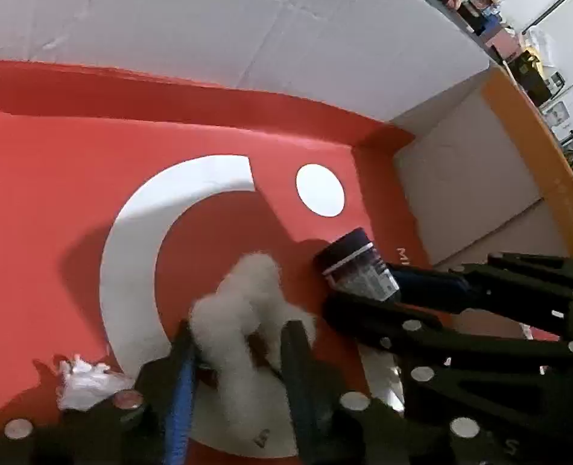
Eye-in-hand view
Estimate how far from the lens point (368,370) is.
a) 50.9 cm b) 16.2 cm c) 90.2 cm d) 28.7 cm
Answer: b
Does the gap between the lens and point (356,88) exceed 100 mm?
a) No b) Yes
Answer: b
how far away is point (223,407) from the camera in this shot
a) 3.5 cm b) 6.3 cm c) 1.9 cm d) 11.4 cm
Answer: d
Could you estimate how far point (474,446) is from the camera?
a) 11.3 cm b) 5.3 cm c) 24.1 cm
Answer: b
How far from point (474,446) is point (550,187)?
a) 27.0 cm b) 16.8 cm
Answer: b
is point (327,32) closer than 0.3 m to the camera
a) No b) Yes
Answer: b
